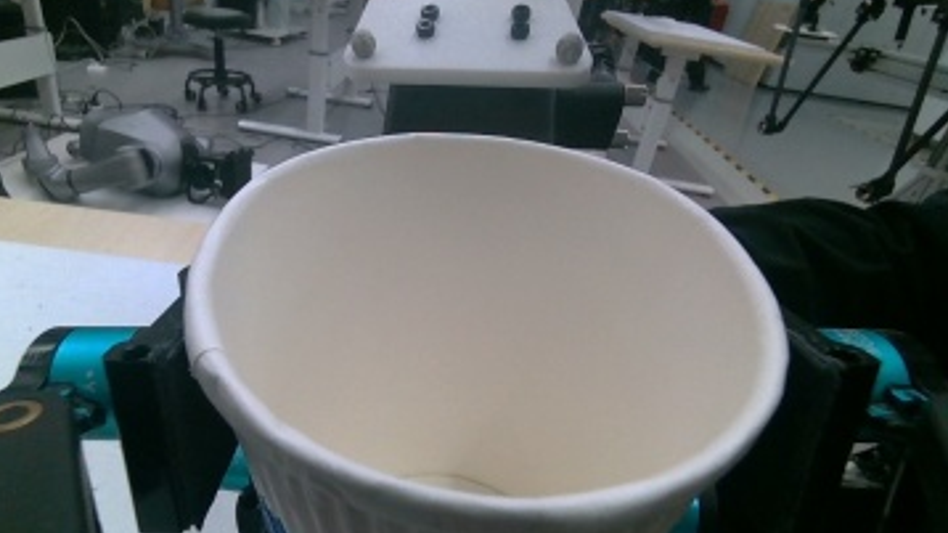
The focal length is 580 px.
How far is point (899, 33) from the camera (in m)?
1.51
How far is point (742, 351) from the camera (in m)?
0.07
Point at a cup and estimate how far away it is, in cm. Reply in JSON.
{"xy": [483, 359], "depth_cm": 11.9}
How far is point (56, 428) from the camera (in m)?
0.06
